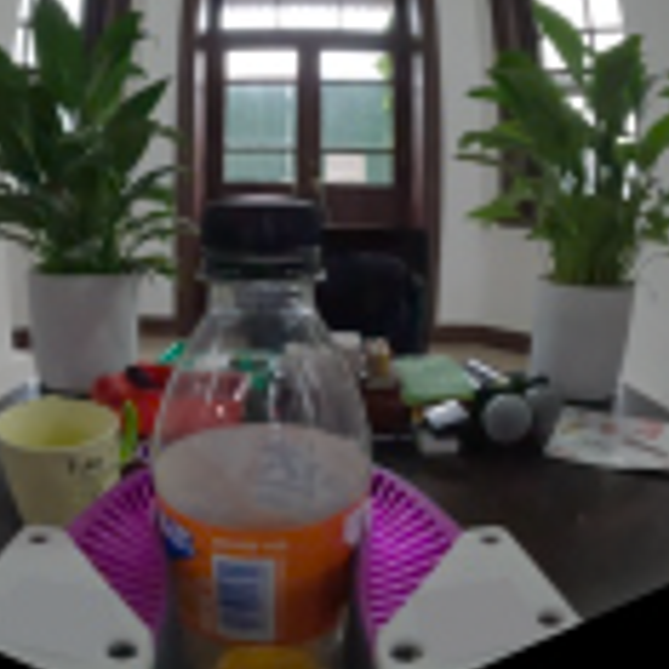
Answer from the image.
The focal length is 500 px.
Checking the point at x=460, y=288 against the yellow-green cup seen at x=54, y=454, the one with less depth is the yellow-green cup seen at x=54, y=454.
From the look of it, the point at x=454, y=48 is 3.05 metres from the camera.
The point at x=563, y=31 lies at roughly 0.60 metres from the camera.
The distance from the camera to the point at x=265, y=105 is 3.45 metres.
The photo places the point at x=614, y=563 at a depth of 0.30 metres.
